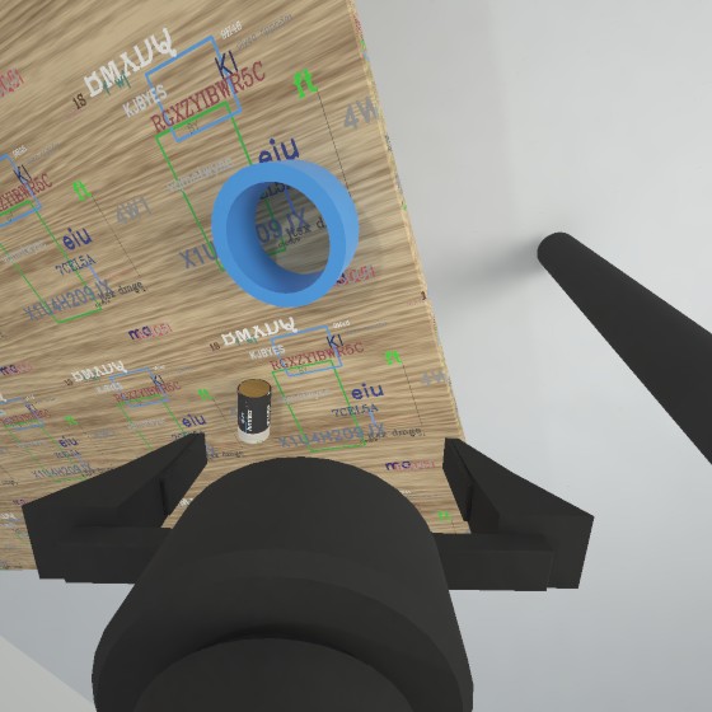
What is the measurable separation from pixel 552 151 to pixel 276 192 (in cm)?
81.8

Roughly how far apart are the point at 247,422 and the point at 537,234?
87.3 cm

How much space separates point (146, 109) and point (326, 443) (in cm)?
33.6

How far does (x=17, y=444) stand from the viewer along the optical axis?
53.1cm

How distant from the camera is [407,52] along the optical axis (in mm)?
799

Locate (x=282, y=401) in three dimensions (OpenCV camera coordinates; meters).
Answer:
(-0.078, 0.048, 0.392)

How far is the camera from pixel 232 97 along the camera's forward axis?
0.261 meters

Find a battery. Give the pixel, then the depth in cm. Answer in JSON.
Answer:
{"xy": [253, 411], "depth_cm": 36.4}

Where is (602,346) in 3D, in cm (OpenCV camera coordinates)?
(68.9, -2.7, 103.1)

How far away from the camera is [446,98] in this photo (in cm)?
82.5

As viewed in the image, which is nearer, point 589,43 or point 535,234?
point 589,43

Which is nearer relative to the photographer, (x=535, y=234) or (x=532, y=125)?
(x=532, y=125)

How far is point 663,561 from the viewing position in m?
1.386

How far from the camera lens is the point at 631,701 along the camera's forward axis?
1909 millimetres

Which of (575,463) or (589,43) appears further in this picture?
(575,463)

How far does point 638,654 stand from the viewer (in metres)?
1.699

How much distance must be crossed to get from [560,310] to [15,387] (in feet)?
3.730

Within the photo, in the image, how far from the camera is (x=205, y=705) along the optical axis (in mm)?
41
